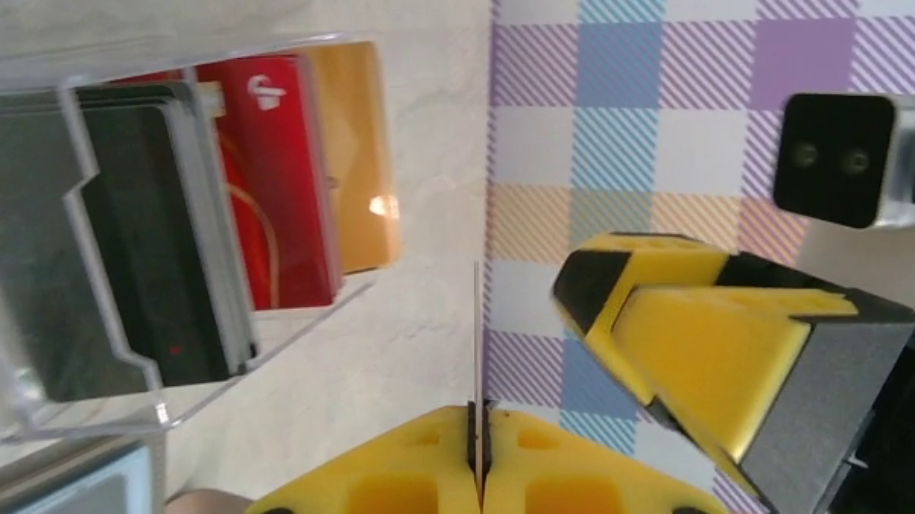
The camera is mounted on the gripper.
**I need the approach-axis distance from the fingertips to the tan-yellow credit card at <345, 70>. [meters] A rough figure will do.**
0.14m

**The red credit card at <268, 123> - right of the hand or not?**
no

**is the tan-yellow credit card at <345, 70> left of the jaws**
yes

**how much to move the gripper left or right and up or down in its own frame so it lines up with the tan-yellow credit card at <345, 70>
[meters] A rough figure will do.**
left 0.05m; up 0.03m

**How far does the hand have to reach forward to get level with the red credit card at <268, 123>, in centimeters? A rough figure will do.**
11cm

